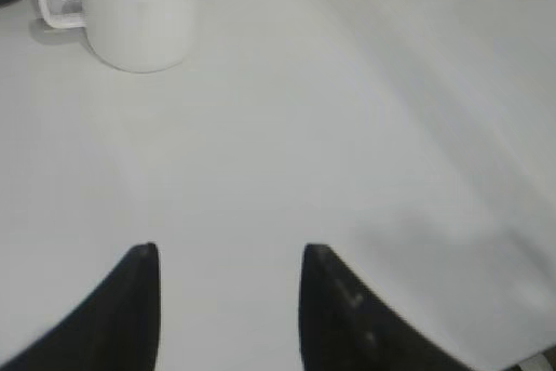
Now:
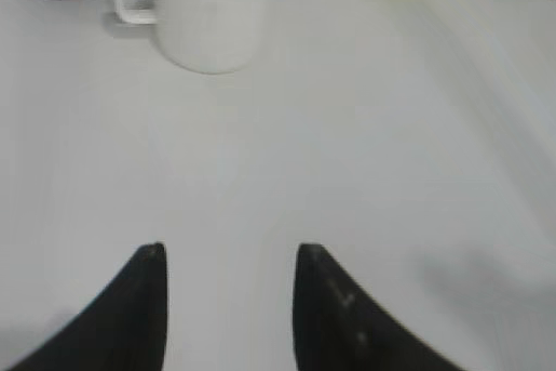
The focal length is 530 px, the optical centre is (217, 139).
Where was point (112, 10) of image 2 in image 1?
[39, 16]
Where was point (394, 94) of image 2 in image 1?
[330, 77]
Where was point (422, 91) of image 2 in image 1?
[356, 72]
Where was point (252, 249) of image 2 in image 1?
[205, 244]
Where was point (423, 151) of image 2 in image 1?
[362, 130]
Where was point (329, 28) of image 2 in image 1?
[262, 18]
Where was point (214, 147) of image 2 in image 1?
[158, 147]
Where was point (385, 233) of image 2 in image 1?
[333, 213]
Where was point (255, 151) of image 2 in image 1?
[199, 147]
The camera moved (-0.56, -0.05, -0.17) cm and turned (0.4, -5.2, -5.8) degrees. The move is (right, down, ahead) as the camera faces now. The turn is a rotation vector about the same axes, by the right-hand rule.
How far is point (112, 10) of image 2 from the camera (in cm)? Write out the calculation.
Same point in image 1: (39, 16)
Lens distortion: small
Corrected for the turn = (39, 16) rotated by (-0.4, 5.2, 5.8) degrees = (104, 8)
Disparity in x = 104 - 112 = -8 px, too small to triangulate
Depth ~ 45.6 cm
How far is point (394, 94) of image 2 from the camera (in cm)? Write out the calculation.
Same point in image 1: (330, 77)
Lens distortion: small
Corrected for the turn = (330, 77) rotated by (-0.4, 5.2, 5.8) degrees = (387, 94)
Disparity in x = 387 - 394 = -7 px, too small to triangulate
Depth ~ 40.9 cm
